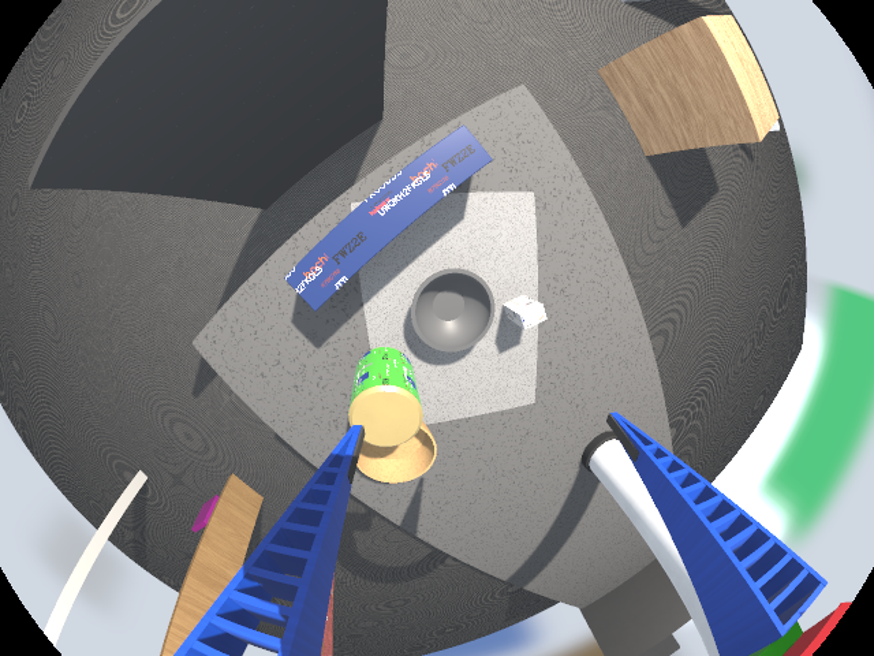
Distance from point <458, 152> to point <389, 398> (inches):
10
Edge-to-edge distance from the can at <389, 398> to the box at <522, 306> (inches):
5
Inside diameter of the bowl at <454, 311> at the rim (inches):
3
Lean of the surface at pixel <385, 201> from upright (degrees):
90
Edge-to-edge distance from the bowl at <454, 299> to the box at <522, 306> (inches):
1
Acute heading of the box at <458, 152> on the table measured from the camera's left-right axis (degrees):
40
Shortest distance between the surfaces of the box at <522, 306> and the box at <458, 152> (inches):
6
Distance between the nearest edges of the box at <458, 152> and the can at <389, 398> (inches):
3
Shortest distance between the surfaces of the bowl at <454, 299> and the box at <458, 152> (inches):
2
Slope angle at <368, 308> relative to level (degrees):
2
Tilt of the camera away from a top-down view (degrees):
20
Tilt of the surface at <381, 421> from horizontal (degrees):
0
